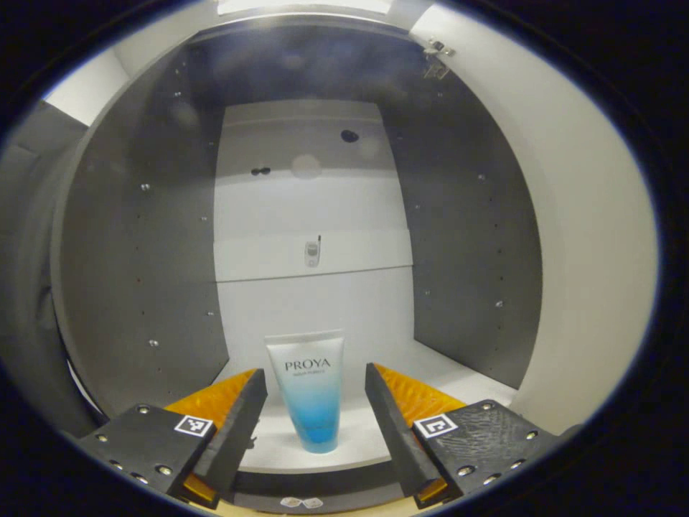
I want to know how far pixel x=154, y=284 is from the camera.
Pixel x=154, y=284 sits about 175 mm away.

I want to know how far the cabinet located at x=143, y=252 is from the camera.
The cabinet located at x=143, y=252 sits about 159 mm away.

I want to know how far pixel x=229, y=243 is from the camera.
Pixel x=229, y=243 sits about 387 mm away.

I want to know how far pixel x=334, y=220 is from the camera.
Pixel x=334, y=220 sits about 437 mm away.

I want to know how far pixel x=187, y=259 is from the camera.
Pixel x=187, y=259 sits about 264 mm away.

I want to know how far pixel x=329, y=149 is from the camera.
Pixel x=329, y=149 sits about 456 mm away.

